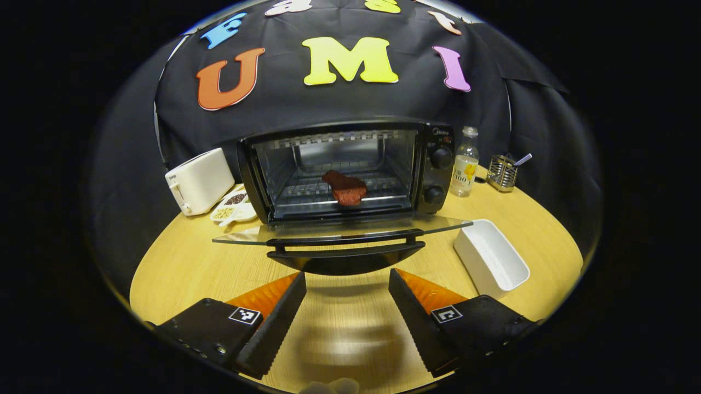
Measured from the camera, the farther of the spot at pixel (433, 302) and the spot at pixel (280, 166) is the spot at pixel (280, 166).
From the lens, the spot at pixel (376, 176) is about 37 centimeters away.
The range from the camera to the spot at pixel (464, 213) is 30 centimeters.
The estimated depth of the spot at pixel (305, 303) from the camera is 17 centimeters.
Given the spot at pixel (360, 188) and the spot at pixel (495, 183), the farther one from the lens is the spot at pixel (495, 183).
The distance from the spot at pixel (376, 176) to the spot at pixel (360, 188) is 11 centimeters.
